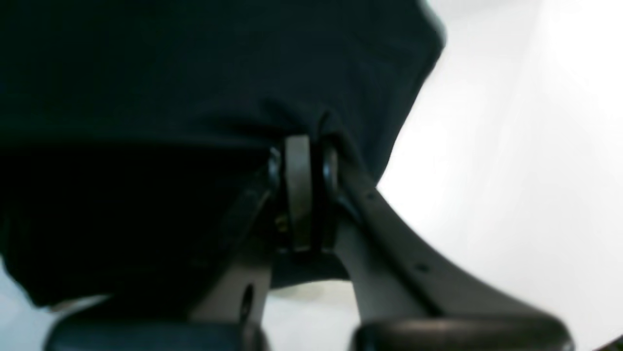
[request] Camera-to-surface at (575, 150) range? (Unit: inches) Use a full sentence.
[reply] The photo places the surface at (575, 150) at a depth of 10.9 inches.
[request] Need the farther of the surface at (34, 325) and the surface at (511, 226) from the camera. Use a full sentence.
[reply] Given the surface at (34, 325) and the surface at (511, 226), the farther one from the lens is the surface at (511, 226).
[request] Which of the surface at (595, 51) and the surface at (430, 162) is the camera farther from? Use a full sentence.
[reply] Comparing how far the surface at (595, 51) and the surface at (430, 162) are from the camera, the farther is the surface at (595, 51).
